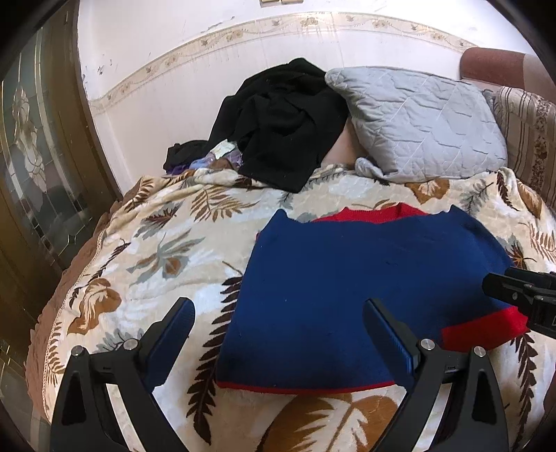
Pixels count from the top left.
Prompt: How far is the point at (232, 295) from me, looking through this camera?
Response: Approximately 26.2 cm.

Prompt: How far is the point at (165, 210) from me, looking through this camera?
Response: Approximately 49.6 cm.

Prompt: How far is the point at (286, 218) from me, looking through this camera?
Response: Approximately 32.5 cm.

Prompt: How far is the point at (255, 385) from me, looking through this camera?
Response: Approximately 15.4 cm.

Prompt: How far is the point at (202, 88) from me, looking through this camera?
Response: Approximately 68.9 cm.

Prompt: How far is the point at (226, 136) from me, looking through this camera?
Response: Approximately 67.5 cm.

